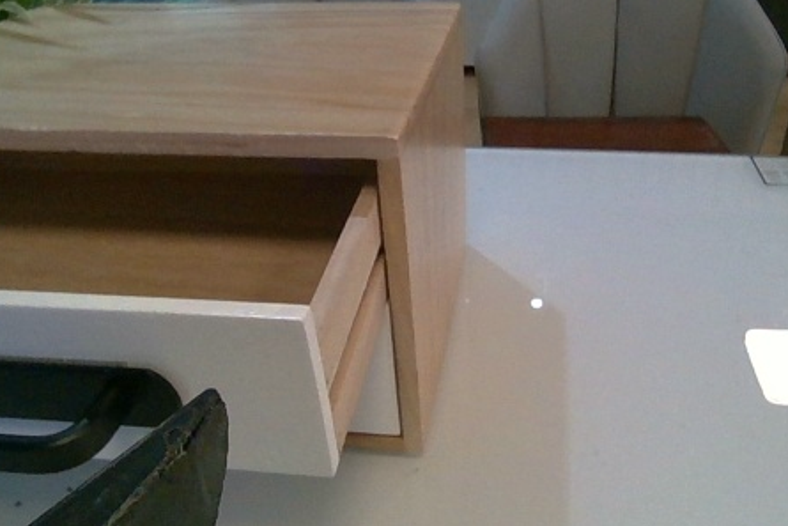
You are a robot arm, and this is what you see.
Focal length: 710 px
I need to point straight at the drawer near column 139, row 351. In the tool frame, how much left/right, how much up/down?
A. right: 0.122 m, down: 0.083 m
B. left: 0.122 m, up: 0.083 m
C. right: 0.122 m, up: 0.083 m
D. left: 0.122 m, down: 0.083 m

D. left: 0.122 m, down: 0.083 m

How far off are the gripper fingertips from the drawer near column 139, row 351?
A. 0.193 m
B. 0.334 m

A. 0.193 m

